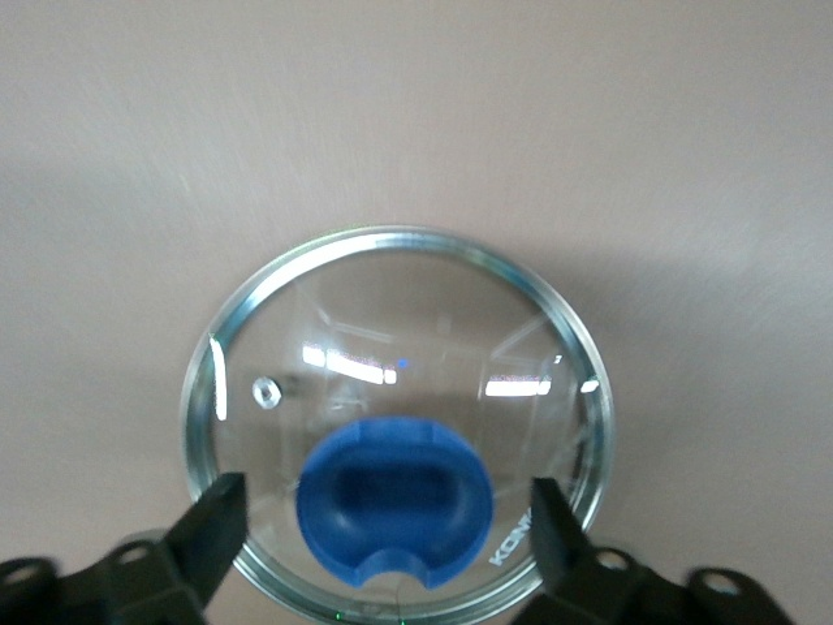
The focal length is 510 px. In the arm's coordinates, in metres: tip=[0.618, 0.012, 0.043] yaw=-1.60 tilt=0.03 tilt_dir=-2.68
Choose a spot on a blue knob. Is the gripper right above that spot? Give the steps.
Blue knob: at (391, 501)
Spot straight below the gripper: (388, 508)
Gap right in the image ~ 0.001 m
Gap up in the image ~ 0.006 m
Image right, in the arm's axes = (cos(yaw), sin(yaw)) = (cos(-1.60), sin(-1.60)) = (-0.029, -1.000)
Image up, in the arm's axes = (-sin(yaw), cos(yaw)) = (1.000, -0.029)
Move = gap right * image right + gap up * image up = 0.001 * (-0.029, -1.000) + 0.006 * (1.000, -0.029) = (0.006, -0.001) m
Goal = tip + move = (0.618, 0.012) + (0.006, -0.001) = (0.624, 0.011) m
Length of the move = sqrt(0.006**2 + (-0.001)**2) = 0.006 m
Lined up (within 0.02 m)? 0.006 < 0.02, so yes
